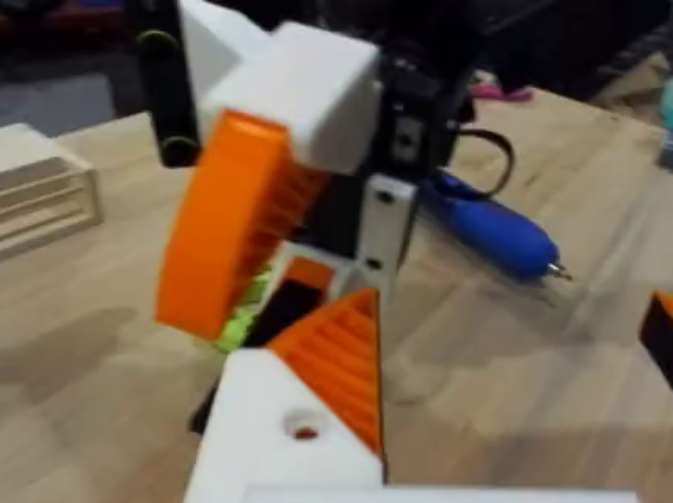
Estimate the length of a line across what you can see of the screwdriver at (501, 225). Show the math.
Real size ~ 4.6 cm
Endpoints: (481, 254), (512, 210)
Size in pixels = sqrt((512 - 481)**2 + (254 - 210)**2) = 54 px
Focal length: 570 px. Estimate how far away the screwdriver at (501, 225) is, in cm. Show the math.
Distance = focal length * real size / size in pixels = 570 * 4.6 / 54 = 48.6 cm
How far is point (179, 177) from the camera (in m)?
0.566
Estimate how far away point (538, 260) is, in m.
0.475
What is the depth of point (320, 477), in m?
0.094
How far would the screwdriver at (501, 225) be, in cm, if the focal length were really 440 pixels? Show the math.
Distance = focal length * real size / size in pixels = 440 * 4.6 / 54 = 37.5 cm
